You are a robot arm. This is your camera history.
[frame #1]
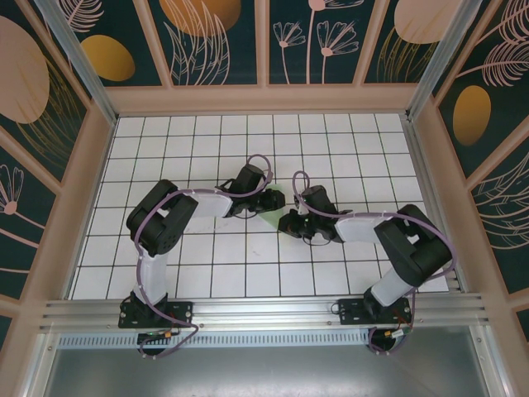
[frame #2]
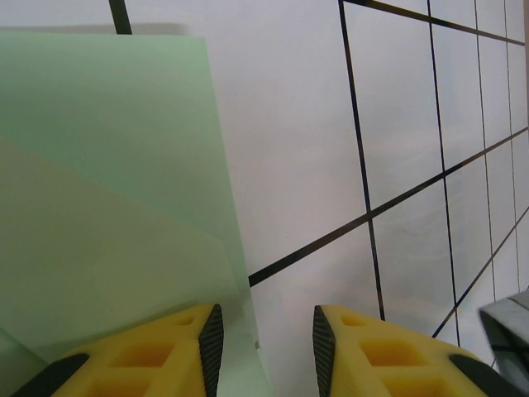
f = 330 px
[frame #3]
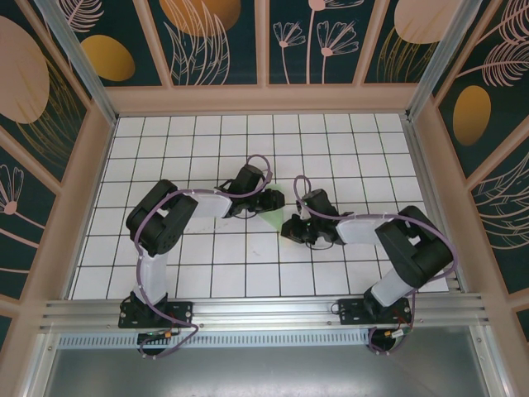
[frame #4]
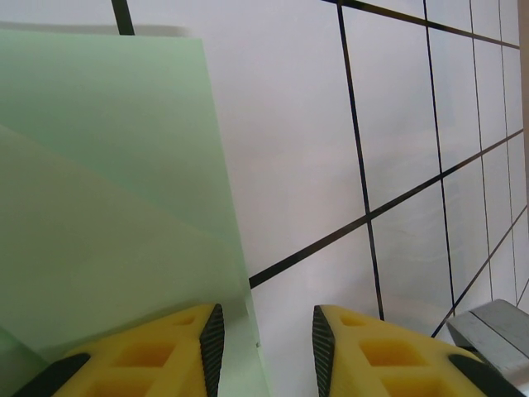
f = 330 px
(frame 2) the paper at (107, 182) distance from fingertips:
5.7 centimeters
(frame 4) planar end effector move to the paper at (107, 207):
Left 3.9 centimeters and up 3.6 centimeters
